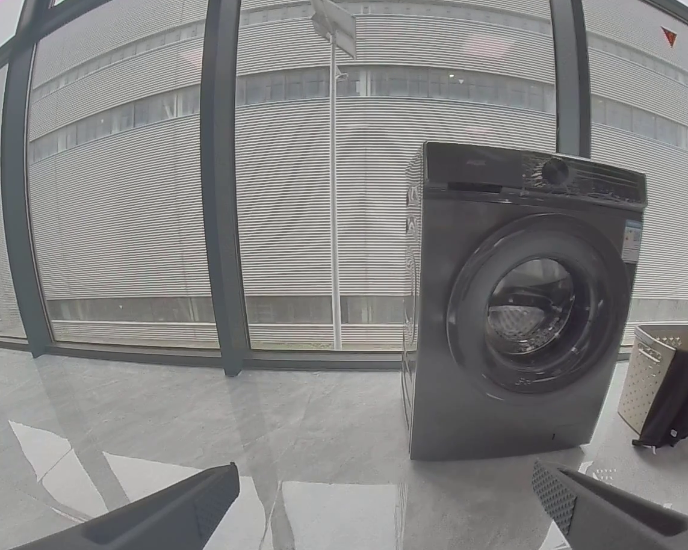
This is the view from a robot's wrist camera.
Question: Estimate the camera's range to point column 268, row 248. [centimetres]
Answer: That's 136 centimetres.

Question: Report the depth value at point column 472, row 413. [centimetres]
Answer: Looks like 71 centimetres.

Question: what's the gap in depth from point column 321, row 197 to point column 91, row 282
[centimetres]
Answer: by 21 centimetres

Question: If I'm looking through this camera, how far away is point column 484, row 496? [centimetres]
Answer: About 62 centimetres from the camera.

